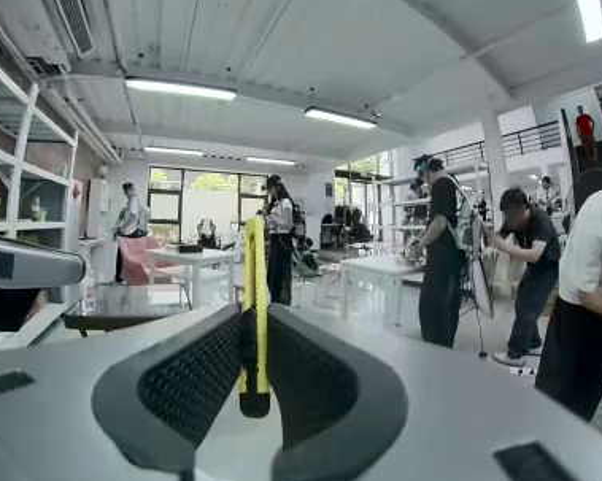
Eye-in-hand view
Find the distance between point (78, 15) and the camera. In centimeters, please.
Close to 82.0 centimeters.
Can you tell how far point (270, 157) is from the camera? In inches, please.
Maybe 174.5 inches.
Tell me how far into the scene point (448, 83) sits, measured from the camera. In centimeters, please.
249.5 centimeters, roughly.
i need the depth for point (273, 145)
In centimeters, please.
435.5 centimeters.
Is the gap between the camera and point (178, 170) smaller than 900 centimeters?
Yes
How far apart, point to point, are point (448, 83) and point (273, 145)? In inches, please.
Best guess: 121.3 inches.
